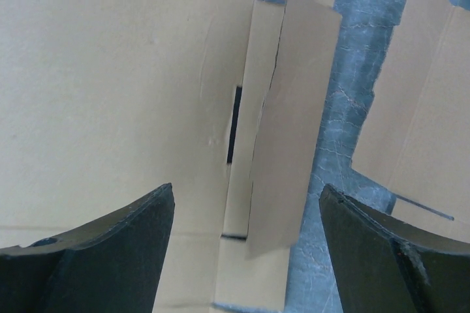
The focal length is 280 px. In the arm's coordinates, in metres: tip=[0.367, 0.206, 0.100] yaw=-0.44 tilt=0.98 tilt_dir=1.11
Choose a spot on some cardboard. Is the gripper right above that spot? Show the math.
Cardboard: at (445, 160)
Where the gripper would land: (243, 186)
Offset right in the image ≈ 0.175 m
Offset up in the image ≈ 0.023 m
Image right, in the arm's axes = (cos(yaw), sin(yaw)) = (cos(-0.44), sin(-0.44)) = (0.905, -0.426)
Image up, in the arm's axes = (-sin(yaw), cos(yaw)) = (0.426, 0.905)
Move = offset right × image right + offset up × image up = 0.175 × (0.905, -0.426) + 0.023 × (0.426, 0.905) = (0.168, -0.054) m
Target = tip + move = (0.367, 0.206) + (0.168, -0.054) = (0.535, 0.152) m
Length of the move = √(0.168² + (-0.054)²) = 0.176 m
Lined up (within 0.02 m)? 0.176 ≥ 0.02, so no
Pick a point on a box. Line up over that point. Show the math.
Box: at (115, 81)
Where the gripper would land: (243, 186)
Offset right in the image ≈ -0.111 m
Offset up in the image ≈ 0.089 m
Image right, in the arm's axes = (cos(yaw), sin(yaw)) = (cos(-0.44), sin(-0.44)) = (0.905, -0.426)
Image up, in the arm's axes = (-sin(yaw), cos(yaw)) = (0.426, 0.905)
Move = offset right × image right + offset up × image up = -0.111 × (0.905, -0.426) + 0.089 × (0.426, 0.905) = (-0.063, 0.128) m
Target = tip + move = (0.367, 0.206) + (-0.063, 0.128) = (0.304, 0.334) m
Length of the move = √((-0.063)² + 0.128²) = 0.143 m
Already lined up (within 0.02 m)? 0.143 ≥ 0.02, so no
